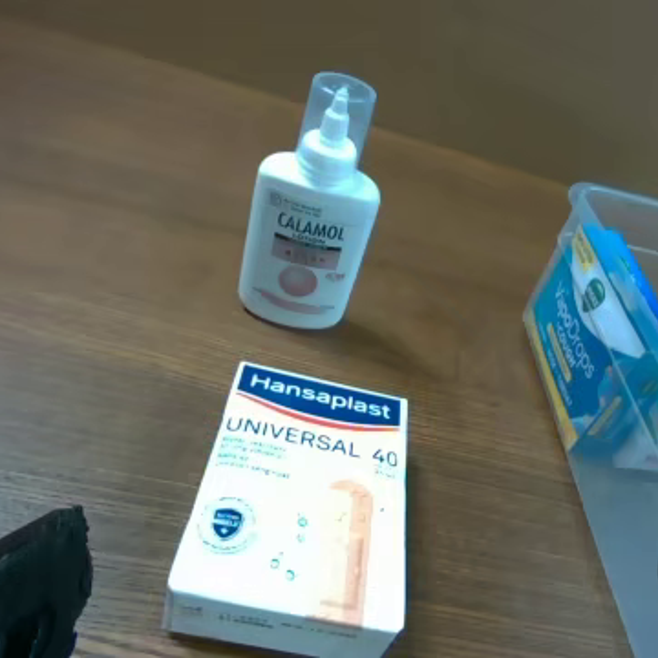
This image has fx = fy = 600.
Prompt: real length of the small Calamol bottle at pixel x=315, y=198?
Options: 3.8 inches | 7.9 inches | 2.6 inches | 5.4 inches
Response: 5.4 inches

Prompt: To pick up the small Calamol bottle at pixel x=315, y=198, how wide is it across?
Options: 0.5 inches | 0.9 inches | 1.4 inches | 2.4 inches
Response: 2.4 inches

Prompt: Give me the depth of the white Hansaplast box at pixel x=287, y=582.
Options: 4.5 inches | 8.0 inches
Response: 8.0 inches

